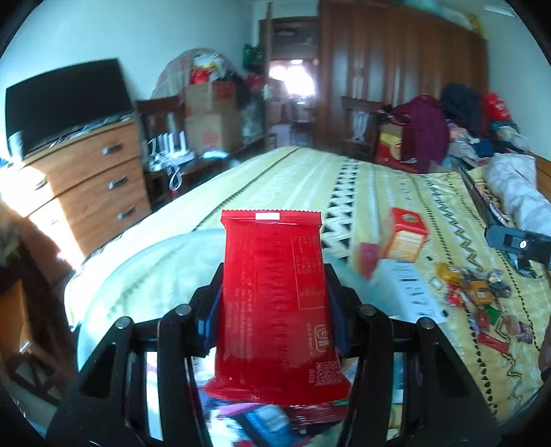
How much distance separates the camera from the point at 244,42? (in cm)
195.6 cm
The point at 222,60 — depth? (in cm)
138.9 cm
Tell me the distance from the viewpoint to the point at 310,238. (in cm)
11.6 cm
the depth at the point at 394,253? (in cm)
34.7 cm
